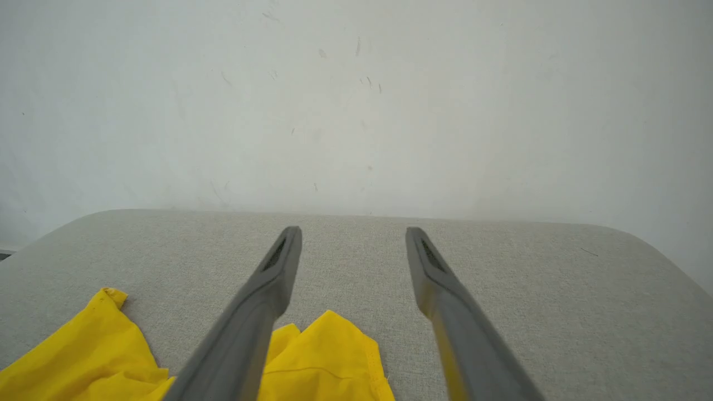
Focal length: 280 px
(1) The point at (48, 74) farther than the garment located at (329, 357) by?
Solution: Estimated 0.383 meters.
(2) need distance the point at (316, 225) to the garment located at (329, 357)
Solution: It comes to 0.251 meters.
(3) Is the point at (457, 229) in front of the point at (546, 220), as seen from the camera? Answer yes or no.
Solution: Yes
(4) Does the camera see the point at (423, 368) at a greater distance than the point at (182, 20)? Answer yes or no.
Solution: No
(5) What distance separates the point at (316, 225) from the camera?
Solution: It's about 0.458 meters away.
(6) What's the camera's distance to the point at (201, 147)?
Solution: Roughly 0.628 meters.
